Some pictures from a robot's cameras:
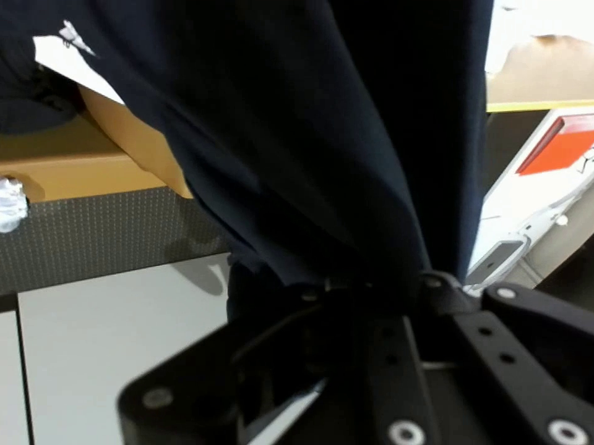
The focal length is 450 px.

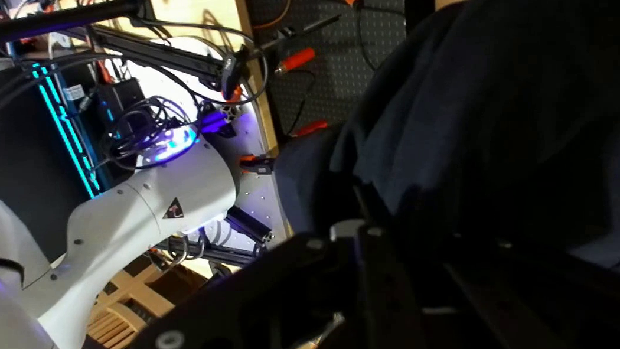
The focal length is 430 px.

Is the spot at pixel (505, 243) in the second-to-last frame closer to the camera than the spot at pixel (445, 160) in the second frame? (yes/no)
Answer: no
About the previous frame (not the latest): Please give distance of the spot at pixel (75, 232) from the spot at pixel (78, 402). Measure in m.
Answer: 0.68
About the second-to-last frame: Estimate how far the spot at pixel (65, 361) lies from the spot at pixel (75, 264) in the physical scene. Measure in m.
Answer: 0.41
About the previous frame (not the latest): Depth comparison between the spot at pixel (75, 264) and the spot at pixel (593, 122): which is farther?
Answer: spot at pixel (75, 264)
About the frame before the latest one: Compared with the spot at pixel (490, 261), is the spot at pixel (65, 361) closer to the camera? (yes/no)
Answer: yes
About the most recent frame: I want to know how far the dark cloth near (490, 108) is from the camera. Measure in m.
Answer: 0.13
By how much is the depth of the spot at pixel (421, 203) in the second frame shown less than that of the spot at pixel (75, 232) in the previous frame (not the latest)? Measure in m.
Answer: 1.75
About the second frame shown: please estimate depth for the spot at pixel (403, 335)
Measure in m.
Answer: 0.08
